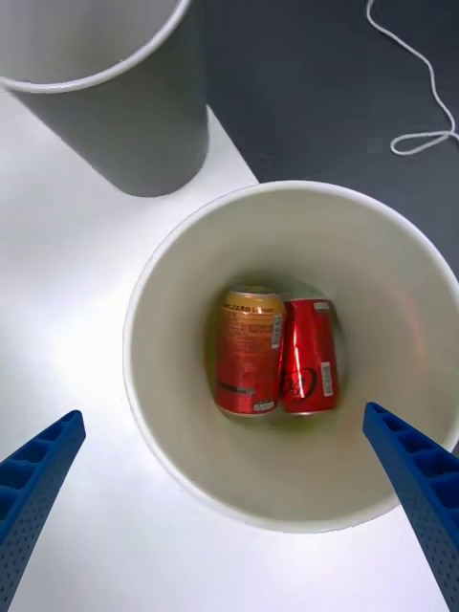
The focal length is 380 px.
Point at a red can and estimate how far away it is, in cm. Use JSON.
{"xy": [308, 355], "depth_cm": 38.7}
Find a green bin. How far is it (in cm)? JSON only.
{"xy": [382, 277], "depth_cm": 28.4}
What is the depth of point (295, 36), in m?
0.844
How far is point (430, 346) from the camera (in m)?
0.254
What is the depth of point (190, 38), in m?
0.314
